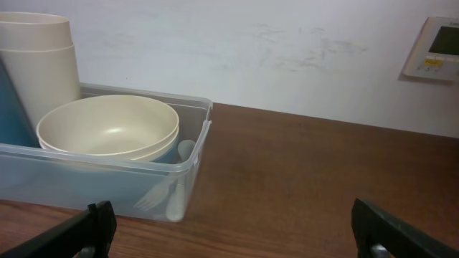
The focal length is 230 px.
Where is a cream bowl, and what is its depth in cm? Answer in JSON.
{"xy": [107, 128], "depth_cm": 37.8}
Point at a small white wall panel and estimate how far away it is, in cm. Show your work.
Location: (435, 46)
Endpoints: (430, 78), (434, 16)
Size in the image = √((434 - 430)² + (78 - 16)²) = 62 px
Physical size ≈ 13.0 cm
Depth = focal length × physical size / size in the image = 230 × 13.0 / 62 = 48.2 cm
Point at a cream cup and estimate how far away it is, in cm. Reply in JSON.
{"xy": [39, 64], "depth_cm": 28.5}
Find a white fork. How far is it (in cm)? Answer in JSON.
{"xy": [155, 193], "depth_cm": 25.8}
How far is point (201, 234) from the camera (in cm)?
27.9
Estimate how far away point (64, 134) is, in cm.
32.3
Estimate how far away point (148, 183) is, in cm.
24.8
